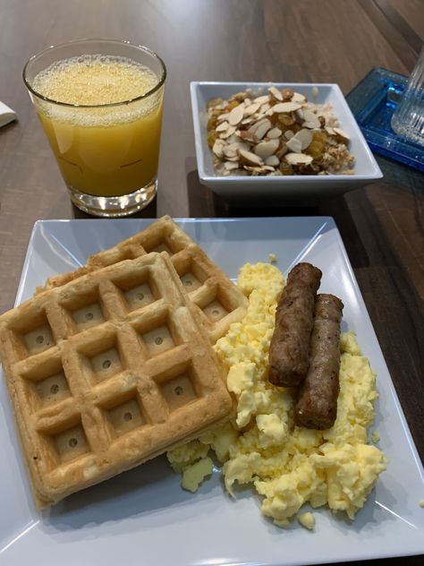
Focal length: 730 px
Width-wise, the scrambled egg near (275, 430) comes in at 11 cm.
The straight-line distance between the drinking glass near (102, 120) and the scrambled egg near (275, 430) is 21 cm.
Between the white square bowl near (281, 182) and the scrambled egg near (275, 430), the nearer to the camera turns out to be the scrambled egg.
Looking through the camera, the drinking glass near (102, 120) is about 43 cm away.
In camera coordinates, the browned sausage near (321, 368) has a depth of 38 cm.
